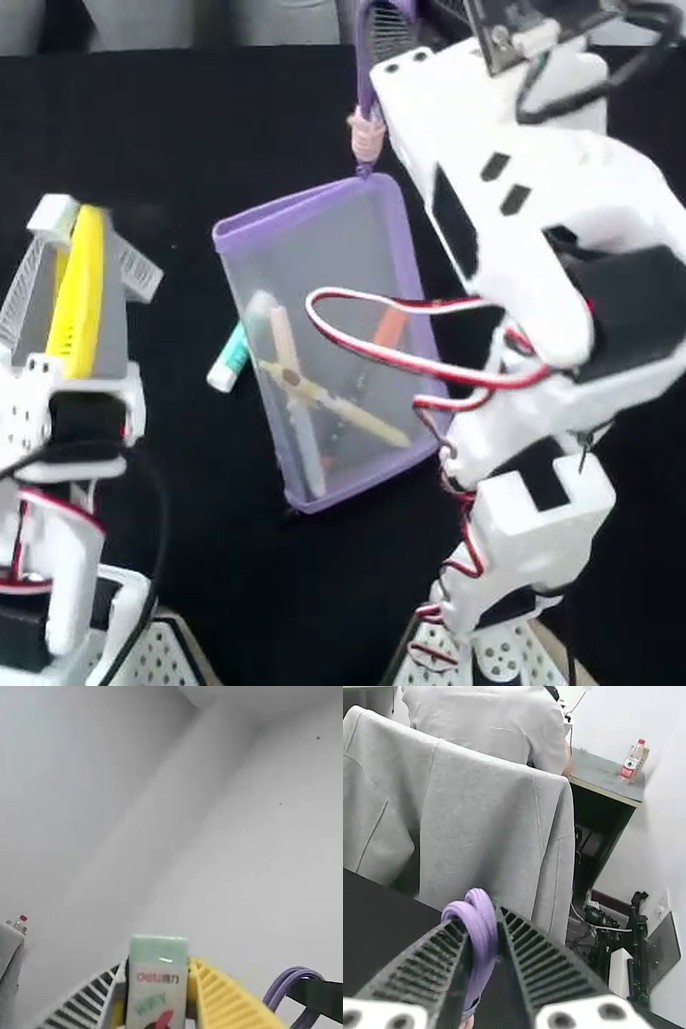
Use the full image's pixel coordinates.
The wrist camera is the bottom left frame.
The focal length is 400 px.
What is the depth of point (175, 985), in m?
0.139
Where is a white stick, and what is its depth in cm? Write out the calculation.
Position in the image: (156, 992)
Edges: (126, 997), (185, 1001)
Apparent size = √((185 - 126)² + (1001 - 997)²) = 59 px
Physical size ≈ 2.0 cm
Distance = focal length · physical size / apparent size = 400 · 2.0 / 59 = 13.6 cm
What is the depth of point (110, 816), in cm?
202.0
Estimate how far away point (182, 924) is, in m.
1.438
